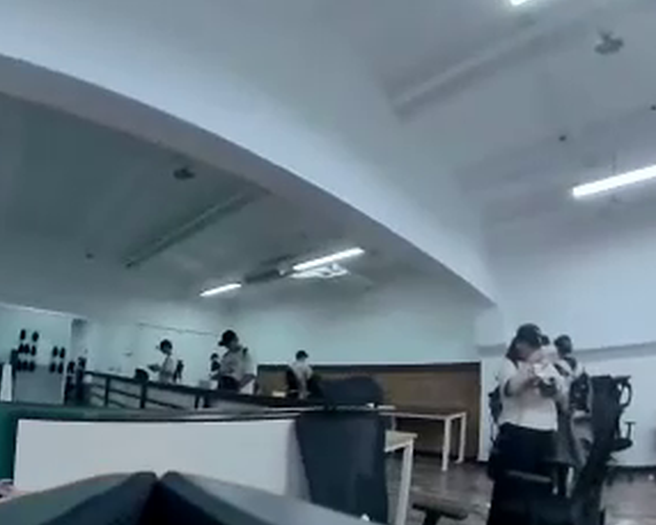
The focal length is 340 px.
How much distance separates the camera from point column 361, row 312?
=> 5.84m
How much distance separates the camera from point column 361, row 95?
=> 2.82m
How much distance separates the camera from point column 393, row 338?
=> 5.54m
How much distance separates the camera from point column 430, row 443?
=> 4.91m
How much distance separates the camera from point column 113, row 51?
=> 1.12m
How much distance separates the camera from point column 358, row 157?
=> 2.47m
